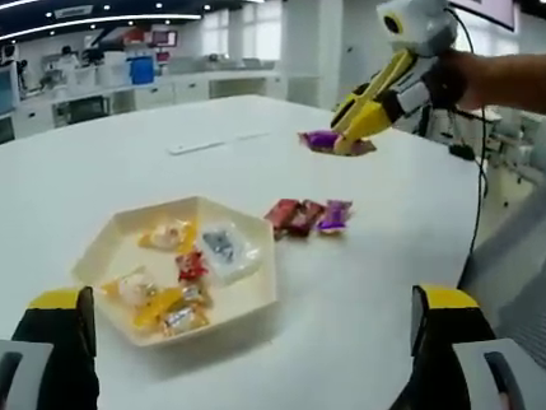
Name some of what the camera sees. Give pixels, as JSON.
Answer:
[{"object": "white counter", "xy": [0, 217]}]

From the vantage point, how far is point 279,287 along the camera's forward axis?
27.3 centimetres

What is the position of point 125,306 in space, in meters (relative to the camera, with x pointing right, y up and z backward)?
(-0.133, -0.098, -0.210)

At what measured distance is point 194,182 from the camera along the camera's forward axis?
463 mm

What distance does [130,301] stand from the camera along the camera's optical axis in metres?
0.21

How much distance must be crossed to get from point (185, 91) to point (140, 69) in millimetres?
512

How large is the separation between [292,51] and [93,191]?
477.9 cm

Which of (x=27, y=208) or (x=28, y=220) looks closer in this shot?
(x=28, y=220)

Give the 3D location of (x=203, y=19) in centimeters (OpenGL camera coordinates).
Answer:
(-164.9, 454.1, -531.0)

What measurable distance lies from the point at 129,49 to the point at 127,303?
20.115ft

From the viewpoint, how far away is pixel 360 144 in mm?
265

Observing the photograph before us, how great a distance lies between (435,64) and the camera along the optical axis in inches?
8.19

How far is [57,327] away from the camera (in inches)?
2.43

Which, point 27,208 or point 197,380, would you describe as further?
point 27,208

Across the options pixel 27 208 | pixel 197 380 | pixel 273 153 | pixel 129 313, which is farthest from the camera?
pixel 273 153

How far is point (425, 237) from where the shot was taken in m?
0.35

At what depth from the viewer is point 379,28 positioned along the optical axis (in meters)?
3.94

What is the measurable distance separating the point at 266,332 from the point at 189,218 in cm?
19.2
